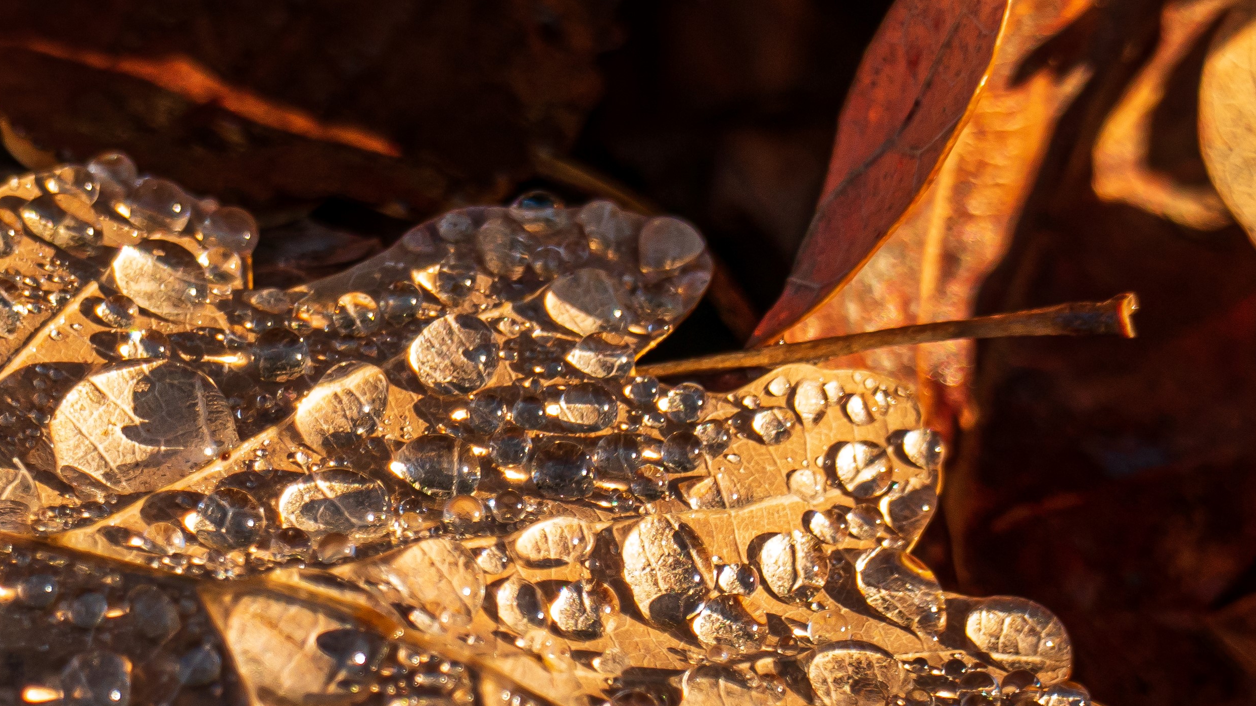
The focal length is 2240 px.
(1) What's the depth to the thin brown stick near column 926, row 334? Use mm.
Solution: Around 114 millimeters.
